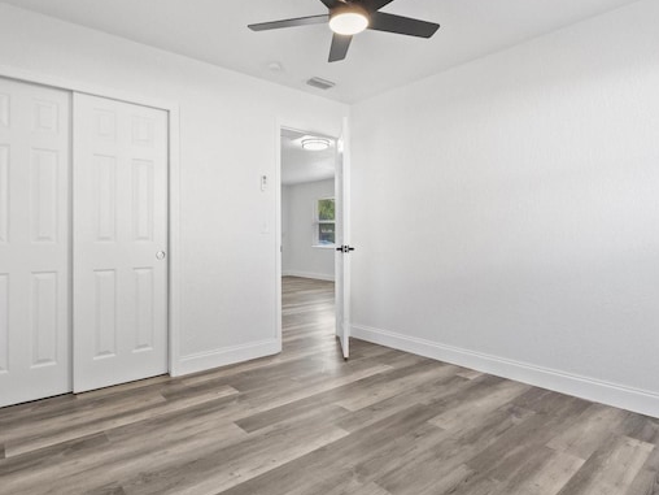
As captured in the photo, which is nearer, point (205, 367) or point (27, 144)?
point (27, 144)

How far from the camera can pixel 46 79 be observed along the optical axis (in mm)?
2598

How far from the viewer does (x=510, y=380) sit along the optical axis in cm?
305

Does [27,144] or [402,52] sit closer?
[27,144]

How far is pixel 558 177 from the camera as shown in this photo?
2.80 metres

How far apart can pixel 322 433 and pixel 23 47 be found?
295 centimetres

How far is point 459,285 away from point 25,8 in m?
3.60

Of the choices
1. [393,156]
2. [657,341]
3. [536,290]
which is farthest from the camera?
[393,156]

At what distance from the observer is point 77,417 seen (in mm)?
2434

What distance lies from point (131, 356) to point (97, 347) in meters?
0.25

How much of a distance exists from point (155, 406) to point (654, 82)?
12.0ft

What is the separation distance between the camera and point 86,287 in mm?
2815

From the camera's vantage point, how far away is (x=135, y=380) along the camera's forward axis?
10.0 ft

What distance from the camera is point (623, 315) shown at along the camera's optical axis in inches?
99.9

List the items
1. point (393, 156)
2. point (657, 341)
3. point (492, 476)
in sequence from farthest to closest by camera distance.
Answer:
point (393, 156)
point (657, 341)
point (492, 476)

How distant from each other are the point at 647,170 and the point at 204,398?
3.13 m

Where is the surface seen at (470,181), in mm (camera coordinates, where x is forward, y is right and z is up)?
(3311, 1157, 545)

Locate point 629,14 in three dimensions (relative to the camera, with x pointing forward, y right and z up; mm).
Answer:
(2459, 1855, 1435)

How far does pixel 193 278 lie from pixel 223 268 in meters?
0.27

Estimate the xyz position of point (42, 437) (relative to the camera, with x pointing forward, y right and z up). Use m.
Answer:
(2.19, -1.53, -1.01)

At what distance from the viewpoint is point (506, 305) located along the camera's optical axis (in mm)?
3100

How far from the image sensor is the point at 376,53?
10.2ft
